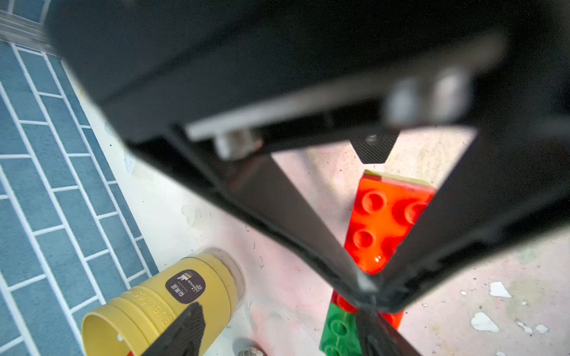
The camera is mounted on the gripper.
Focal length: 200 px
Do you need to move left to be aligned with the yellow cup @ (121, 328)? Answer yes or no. yes
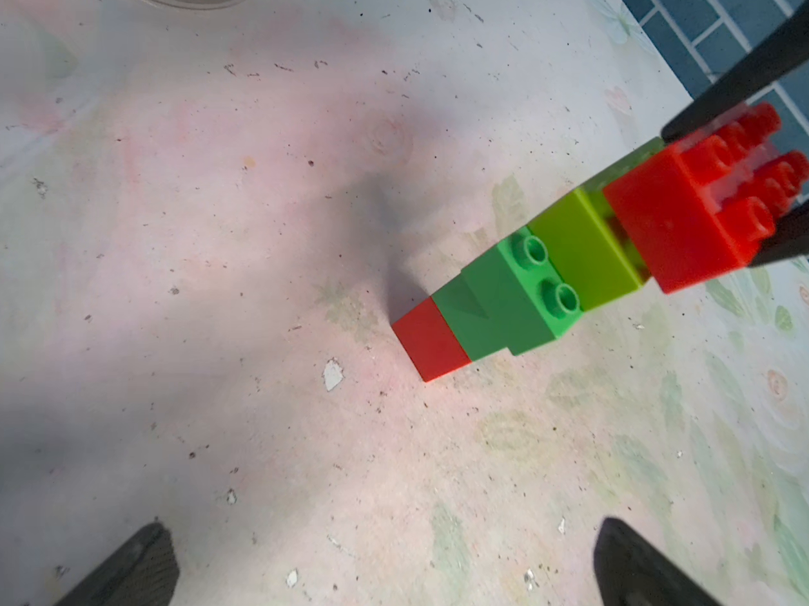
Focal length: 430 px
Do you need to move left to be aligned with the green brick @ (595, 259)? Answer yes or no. no
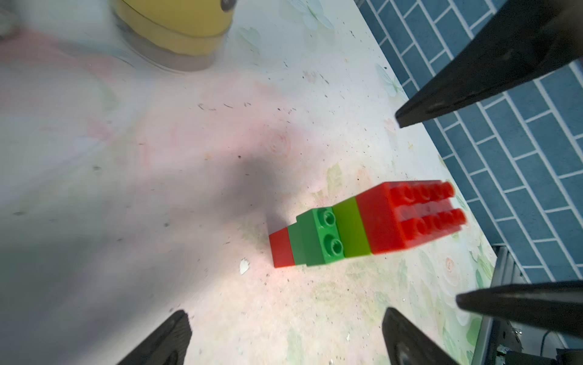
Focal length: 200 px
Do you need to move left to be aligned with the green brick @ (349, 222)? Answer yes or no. no
